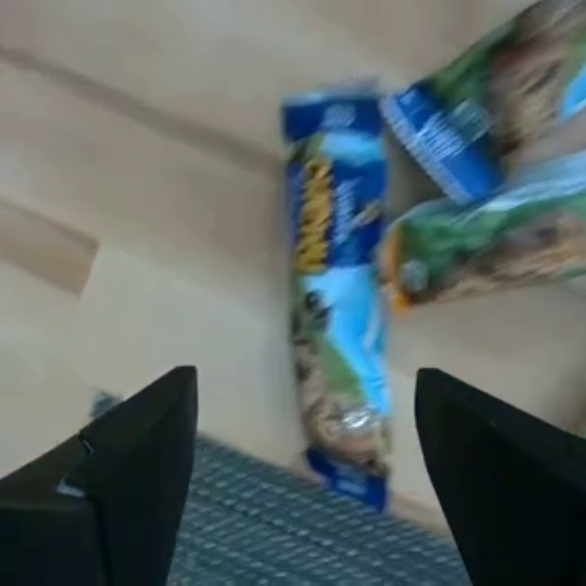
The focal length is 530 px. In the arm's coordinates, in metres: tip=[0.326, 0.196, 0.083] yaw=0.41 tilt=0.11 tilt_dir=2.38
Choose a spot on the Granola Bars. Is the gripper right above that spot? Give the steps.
Granola Bars: pixel (339, 310)
Where the gripper would land: (300, 318)
Error right in the picture ≈ 0.012 m
Error up in the picture ≈ 0.002 m
Picture right, in the arm's axes = (cos(yaw), sin(yaw)) = (cos(0.41), sin(0.41)) = (0.917, 0.399)
Picture up, in the arm's axes = (-sin(yaw), cos(yaw)) = (-0.399, 0.917)
Move = error right × picture right + error up × picture up = 0.012 × (0.917, 0.399) + 0.002 × (-0.399, 0.917) = (0.010, 0.007) m
Target = tip + move = (0.326, 0.196) + (0.010, 0.007) = (0.336, 0.203) m
Distance to move = √(0.010² + 0.007²) = 0.012 m
Lined up (within 0.02 m)? 0.012 < 0.02, so yes
